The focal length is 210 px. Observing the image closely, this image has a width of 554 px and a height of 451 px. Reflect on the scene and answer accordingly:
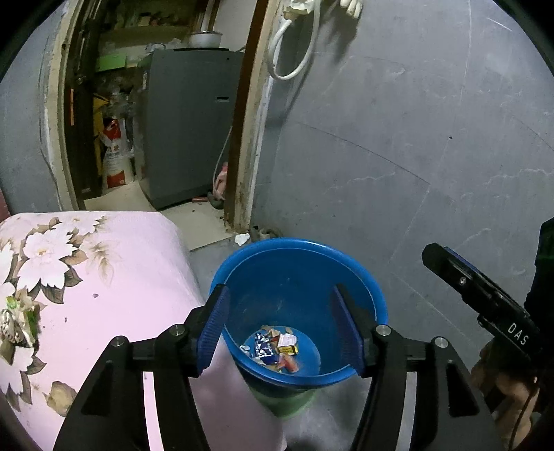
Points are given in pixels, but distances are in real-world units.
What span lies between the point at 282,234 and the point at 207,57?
95.9 cm

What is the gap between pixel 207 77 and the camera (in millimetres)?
788

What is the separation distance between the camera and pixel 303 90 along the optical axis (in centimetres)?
65.4

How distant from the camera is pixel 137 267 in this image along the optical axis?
19.5 centimetres

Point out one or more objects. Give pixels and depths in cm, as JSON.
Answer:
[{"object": "grey wall", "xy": [398, 121], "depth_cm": 45.7}, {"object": "pink flowered cloth", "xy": [104, 264], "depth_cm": 17.6}, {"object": "blue tub", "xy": [298, 248], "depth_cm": 40.3}, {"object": "trash", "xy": [282, 350], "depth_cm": 46.2}]

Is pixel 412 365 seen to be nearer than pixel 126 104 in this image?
Yes

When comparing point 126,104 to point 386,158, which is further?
point 126,104

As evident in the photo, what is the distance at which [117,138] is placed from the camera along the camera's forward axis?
3.328ft

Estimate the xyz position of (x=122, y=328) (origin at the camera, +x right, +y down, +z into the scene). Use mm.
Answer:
(-140, 85, 140)

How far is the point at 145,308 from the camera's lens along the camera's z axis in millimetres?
165

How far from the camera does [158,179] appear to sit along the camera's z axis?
95.6 centimetres

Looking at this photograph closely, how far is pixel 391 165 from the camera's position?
1.702 feet

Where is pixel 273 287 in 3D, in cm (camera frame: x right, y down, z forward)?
(-1.0, 11.6, 44.8)

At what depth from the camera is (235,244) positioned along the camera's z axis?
38.84 inches

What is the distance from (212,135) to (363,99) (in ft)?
2.602

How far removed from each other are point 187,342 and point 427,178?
60.3cm

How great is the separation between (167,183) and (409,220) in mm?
1103

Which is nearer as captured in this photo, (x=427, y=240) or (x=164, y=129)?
(x=427, y=240)
